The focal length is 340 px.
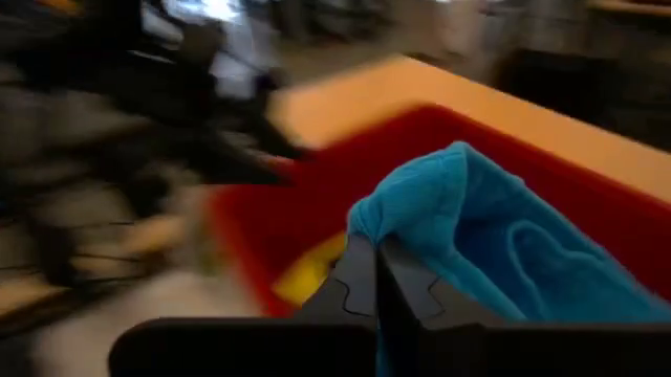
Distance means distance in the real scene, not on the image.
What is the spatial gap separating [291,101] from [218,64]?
921 mm

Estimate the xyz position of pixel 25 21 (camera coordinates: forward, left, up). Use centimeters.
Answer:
(27.1, 25.0, 13.5)

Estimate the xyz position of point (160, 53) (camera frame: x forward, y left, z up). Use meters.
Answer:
(0.275, 0.144, 0.111)

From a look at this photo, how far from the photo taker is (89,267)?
668mm

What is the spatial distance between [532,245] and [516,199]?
21mm

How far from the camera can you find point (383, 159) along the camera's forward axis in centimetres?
62.0

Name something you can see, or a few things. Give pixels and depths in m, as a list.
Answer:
- blue cloth [362, 225]: 0.104 m

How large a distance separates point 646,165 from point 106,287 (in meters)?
1.152

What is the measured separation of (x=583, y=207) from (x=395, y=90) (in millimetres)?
790

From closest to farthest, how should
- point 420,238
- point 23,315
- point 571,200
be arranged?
point 420,238 → point 571,200 → point 23,315

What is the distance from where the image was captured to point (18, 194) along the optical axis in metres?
0.512

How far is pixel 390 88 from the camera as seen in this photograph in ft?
3.789

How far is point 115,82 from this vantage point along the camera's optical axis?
0.280 m

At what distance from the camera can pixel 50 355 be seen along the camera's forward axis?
0.573 metres

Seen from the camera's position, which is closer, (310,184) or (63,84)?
(63,84)

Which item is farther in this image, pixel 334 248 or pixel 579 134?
pixel 579 134

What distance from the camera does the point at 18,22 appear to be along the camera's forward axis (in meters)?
0.271

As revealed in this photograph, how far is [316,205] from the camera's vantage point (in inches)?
22.86
